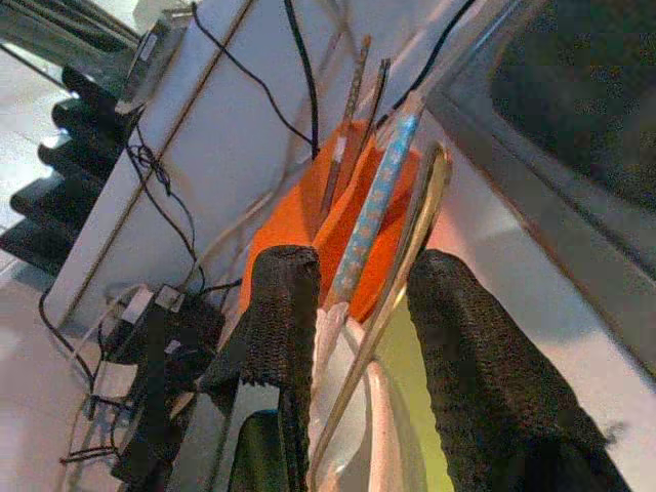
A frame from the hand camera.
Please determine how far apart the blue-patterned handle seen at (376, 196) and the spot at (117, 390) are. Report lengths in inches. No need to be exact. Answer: 20 inches.
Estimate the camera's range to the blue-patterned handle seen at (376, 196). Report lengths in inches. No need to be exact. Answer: 5 inches.
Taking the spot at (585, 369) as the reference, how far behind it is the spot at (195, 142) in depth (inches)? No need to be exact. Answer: 14 inches.
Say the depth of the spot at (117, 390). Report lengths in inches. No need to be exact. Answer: 20 inches.
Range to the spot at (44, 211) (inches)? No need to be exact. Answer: 23 inches.
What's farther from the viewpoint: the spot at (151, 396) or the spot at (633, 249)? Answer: The spot at (151, 396).
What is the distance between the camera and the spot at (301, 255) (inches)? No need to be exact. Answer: 4 inches.
